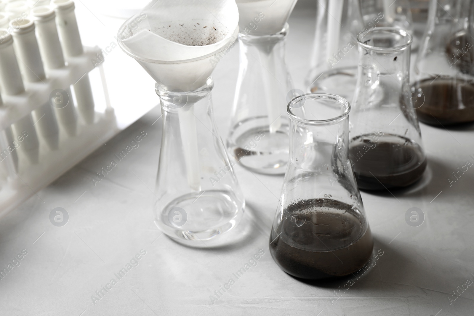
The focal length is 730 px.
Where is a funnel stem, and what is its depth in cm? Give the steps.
Pixel: (190, 146)
Endpoints: (186, 106), (195, 189)
Span in pixels = sqrt((195 - 186)**2 + (189 - 106)**2) = 83 px
True span ~ 5.6 cm
Depth = focal length * true span / span in pixels = 730 * 5.6 / 83 = 49.3 cm
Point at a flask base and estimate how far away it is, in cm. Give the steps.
Pixel: (200, 216)
Endpoints: (157, 225), (244, 205)
Span in pixels = sqrt((244 - 157)**2 + (225 - 205)**2) = 89 px
True span ~ 6.3 cm
Depth = focal length * true span / span in pixels = 730 * 6.3 / 89 = 51.7 cm
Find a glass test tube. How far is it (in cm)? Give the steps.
Pixel: (34, 76)
Endpoints: (19, 20), (52, 149)
Span in pixels = sqrt((52 - 19)**2 + (149 - 20)**2) = 133 px
True span ~ 10.4 cm
Depth = focal length * true span / span in pixels = 730 * 10.4 / 133 = 57.1 cm
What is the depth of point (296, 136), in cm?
44.8
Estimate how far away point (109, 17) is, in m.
0.642
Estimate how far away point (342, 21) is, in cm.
66.4
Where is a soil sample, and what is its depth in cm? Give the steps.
Pixel: (321, 239)
Endpoints: (270, 242), (371, 237)
Span in pixels = sqrt((371 - 270)**2 + (242 - 237)**2) = 101 px
True span ~ 6.3 cm
Depth = focal length * true span / span in pixels = 730 * 6.3 / 101 = 45.5 cm
